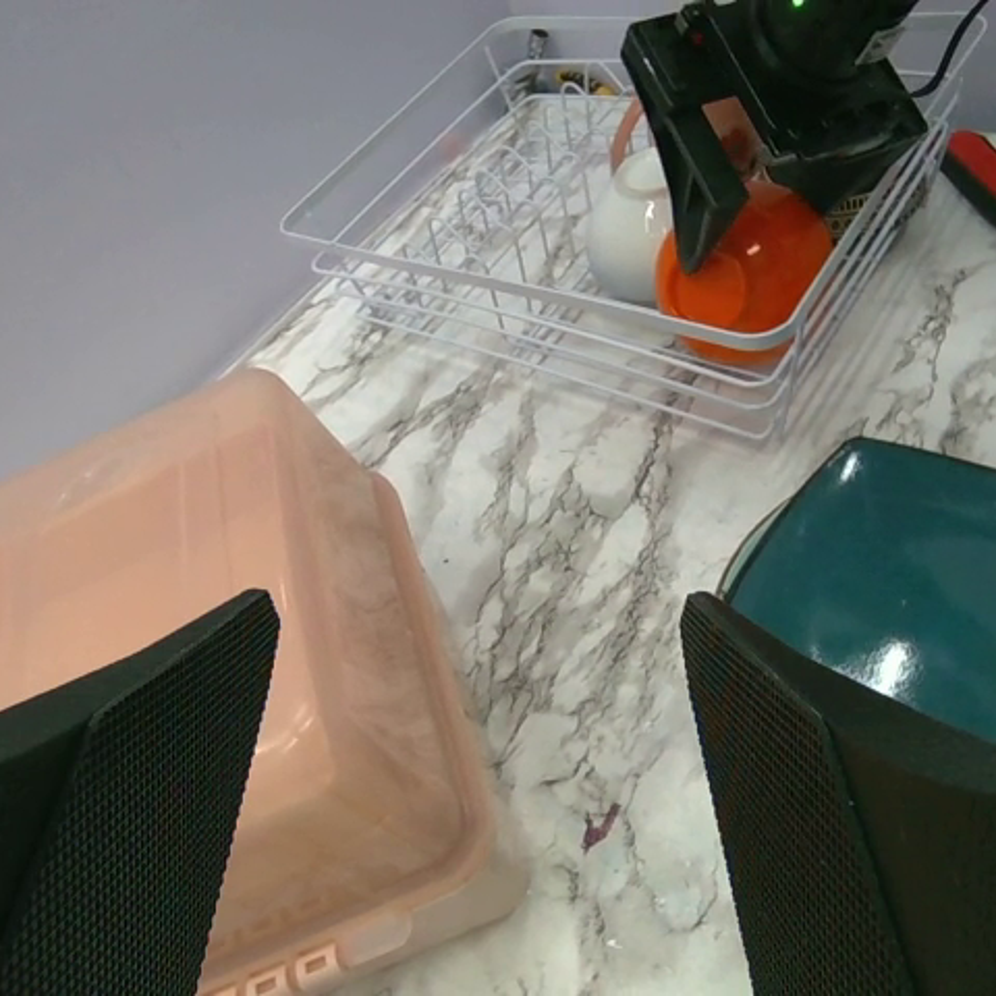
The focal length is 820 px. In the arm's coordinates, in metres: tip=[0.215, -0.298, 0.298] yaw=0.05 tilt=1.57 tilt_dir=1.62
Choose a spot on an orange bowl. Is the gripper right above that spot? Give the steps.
Orange bowl: pixel (758, 274)
Where the gripper would land: (692, 941)
Offset right in the image: about 0.096 m
Offset up in the image: about 0.313 m
Image right, in the arm's axes = (cos(yaw), sin(yaw)) = (cos(0.05), sin(0.05)) = (0.999, 0.050)
Image up, in the arm's axes = (-sin(yaw), cos(yaw)) = (-0.050, 0.999)
Move = offset right * image right + offset up * image up = 0.096 * (0.999, 0.050) + 0.313 * (-0.050, 0.999) = (0.080, 0.317) m
New position = tip + move = (0.215, -0.298) + (0.080, 0.317) = (0.295, 0.019) m
Length of the move = sqrt(0.080^2 + 0.317^2) = 0.327 m
Lined up (within 0.02 m)? 0.327 >= 0.02, so no
